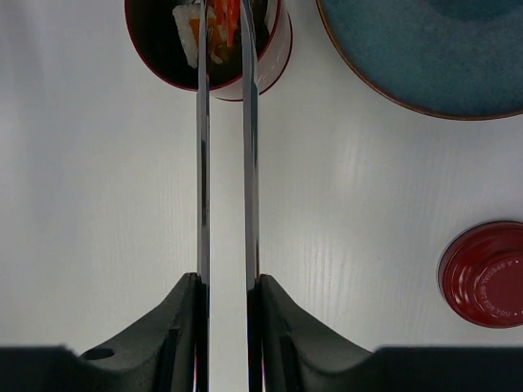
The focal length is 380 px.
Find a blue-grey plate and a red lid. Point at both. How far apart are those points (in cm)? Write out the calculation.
Blue-grey plate: pixel (456, 59), depth ≈ 24.7 cm
Red lid: pixel (488, 267), depth ≈ 26.6 cm
Difference across the image ≈ 14.5 cm
Depth difference = 26.6 − 24.7 = 1.9 cm
Total distance = √(difference across the image² + depth difference²) = √(14.5² + 1.9²) = 14.6 cm
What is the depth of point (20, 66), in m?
0.326
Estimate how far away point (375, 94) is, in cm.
27.5
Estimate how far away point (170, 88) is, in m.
0.305
